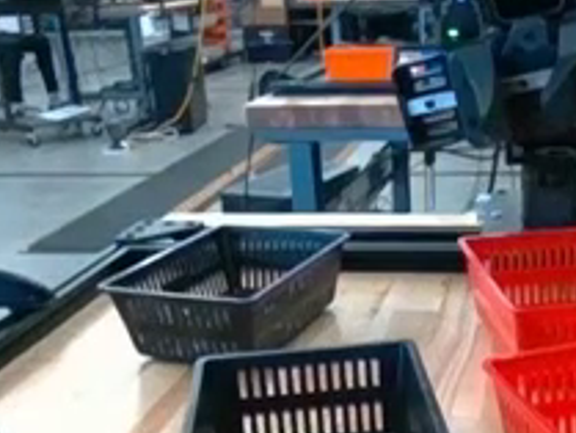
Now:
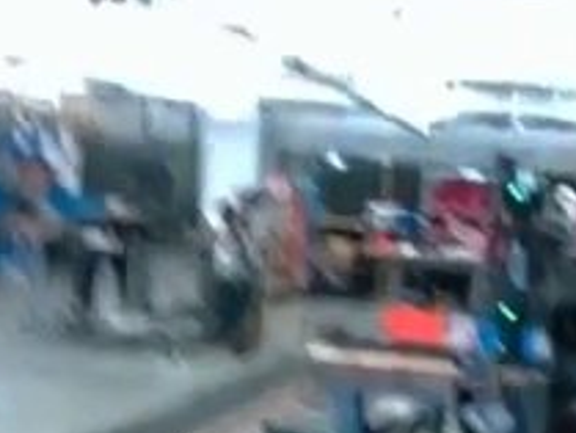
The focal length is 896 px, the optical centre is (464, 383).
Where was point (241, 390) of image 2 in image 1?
[190, 167]
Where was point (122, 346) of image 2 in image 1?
[60, 139]
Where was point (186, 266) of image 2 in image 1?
[111, 46]
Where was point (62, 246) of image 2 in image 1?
out of view
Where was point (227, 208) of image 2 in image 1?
out of view
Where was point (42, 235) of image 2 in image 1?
out of view
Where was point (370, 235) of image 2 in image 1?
out of view
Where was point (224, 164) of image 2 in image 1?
out of view
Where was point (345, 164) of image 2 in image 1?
out of view
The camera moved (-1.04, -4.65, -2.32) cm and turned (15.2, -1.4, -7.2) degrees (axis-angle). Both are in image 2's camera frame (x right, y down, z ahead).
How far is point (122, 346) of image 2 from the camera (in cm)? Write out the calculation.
In image 1: (60, 139)
Lens distortion: small
With the camera's turn undone = (60, 139) rotated by (-15.2, 1.4, 7.2) degrees = (120, 339)
Disparity in y = 339 − 346 = -7 px, too small to triangulate
Depth ≈ 457.2 cm
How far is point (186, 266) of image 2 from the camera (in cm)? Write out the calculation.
In image 1: (111, 46)
Lens distortion: small
With the camera's turn undone = (111, 46) rotated by (-15.2, 1.4, 7.2) degrees = (185, 263)
Disparity in y = 263 − 266 = -3 px, too small to triangulate
Depth ≈ 435.1 cm
